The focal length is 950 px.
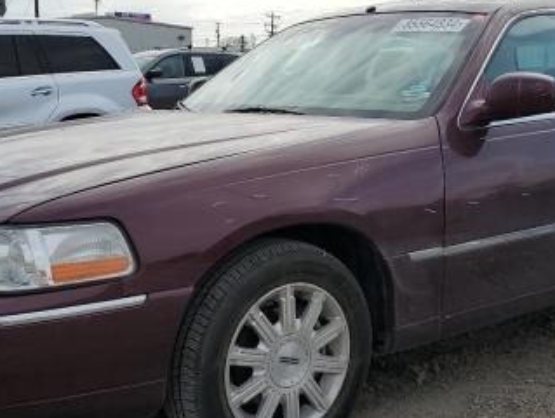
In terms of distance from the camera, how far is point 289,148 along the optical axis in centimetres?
318

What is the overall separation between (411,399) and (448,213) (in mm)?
825

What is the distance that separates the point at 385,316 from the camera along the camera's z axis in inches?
134

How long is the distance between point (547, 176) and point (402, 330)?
92cm

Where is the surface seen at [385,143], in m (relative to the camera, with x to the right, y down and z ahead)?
(0.38, -0.23, 3.34)

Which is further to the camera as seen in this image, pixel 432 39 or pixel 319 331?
pixel 432 39

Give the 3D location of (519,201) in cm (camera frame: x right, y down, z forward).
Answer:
(94, -3, 367)

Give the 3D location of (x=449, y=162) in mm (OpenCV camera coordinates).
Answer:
(633, -169, 3479)

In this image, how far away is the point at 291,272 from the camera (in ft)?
9.95

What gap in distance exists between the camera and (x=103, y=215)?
2724mm

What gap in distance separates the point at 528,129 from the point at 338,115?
0.76 metres

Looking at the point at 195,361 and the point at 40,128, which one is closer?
the point at 195,361

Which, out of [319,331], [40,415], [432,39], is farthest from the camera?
[432,39]

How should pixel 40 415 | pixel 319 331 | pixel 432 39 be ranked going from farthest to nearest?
pixel 432 39 > pixel 319 331 > pixel 40 415

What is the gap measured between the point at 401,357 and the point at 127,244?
1891mm

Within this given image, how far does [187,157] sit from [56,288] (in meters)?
0.66

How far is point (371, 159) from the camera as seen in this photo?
328cm

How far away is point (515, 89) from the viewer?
11.4 feet

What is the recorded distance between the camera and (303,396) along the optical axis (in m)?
3.19

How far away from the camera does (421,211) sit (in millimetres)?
3370

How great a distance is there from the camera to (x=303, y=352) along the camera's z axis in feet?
10.3

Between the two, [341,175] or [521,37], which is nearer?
[341,175]

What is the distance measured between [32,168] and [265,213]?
769 millimetres
